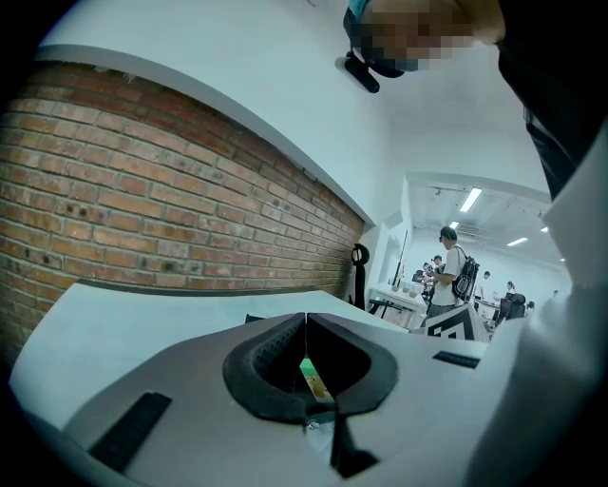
Tell me how far into the scene pixel column 239, row 140 sits, measured from the camera. [millimeters] No need to be exact. Answer: 470 mm
Tell me whether pixel column 307, row 173 is closer to the camera than pixel column 313, row 237. (yes/no) Answer: yes
Tell me if pixel column 243, row 190 is beyond 300 mm from the camera. (yes/no) Answer: yes
Which of pixel column 256, row 345 and pixel column 389, row 149 is at the greater distance from the camera? Answer: pixel column 389, row 149
